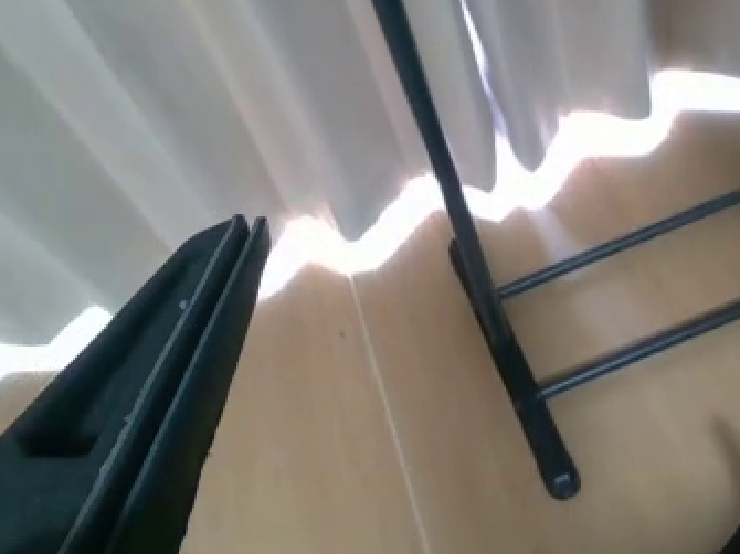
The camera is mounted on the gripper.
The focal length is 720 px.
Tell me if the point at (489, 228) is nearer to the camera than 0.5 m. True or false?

false

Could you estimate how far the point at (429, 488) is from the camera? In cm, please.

Looks like 83.1 cm.

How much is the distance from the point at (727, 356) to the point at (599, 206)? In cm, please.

I'd say 27.9 cm.

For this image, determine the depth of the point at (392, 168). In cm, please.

Somewhere near 96.6 cm.

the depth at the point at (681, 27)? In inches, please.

About 36.1 in from the camera.

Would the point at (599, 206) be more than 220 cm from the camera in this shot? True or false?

false

